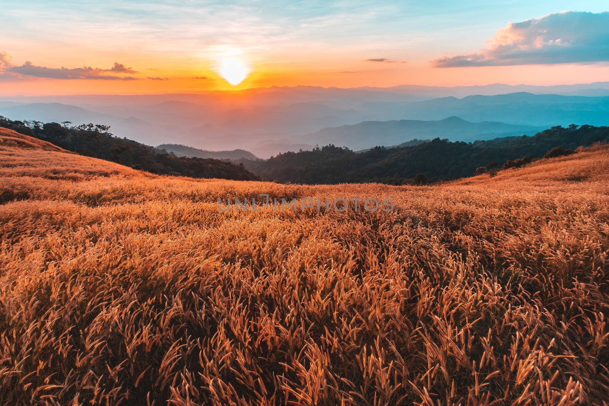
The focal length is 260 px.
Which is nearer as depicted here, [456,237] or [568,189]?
[456,237]

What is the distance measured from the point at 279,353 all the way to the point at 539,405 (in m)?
1.61

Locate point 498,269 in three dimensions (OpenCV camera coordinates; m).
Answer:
(2.42, 0.83, 3.28)

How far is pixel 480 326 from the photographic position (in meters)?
2.17

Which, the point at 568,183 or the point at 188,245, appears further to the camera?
the point at 568,183

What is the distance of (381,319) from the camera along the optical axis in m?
2.12

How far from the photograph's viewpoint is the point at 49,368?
174 cm

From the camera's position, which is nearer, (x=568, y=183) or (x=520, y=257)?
(x=520, y=257)

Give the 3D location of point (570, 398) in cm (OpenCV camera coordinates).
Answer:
(154, 114, 152)

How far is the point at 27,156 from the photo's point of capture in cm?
2533

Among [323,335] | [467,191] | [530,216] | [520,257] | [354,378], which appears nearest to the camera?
[354,378]

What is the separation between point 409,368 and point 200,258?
2526 millimetres

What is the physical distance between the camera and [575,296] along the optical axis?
2.36 meters

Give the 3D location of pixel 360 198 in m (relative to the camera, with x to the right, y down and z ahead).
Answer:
(1.83, -0.16, 8.59)

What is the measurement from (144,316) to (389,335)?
204 centimetres

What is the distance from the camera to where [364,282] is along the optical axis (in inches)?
103

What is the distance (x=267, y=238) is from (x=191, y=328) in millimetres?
1882

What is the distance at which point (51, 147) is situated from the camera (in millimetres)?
45906

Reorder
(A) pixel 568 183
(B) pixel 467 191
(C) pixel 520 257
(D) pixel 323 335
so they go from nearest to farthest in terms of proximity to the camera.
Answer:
(D) pixel 323 335 < (C) pixel 520 257 < (B) pixel 467 191 < (A) pixel 568 183

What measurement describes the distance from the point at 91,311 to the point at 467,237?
452 centimetres

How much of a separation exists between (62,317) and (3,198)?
10.3 meters

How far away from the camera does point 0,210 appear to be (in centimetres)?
524

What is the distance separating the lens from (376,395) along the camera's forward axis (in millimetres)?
1635
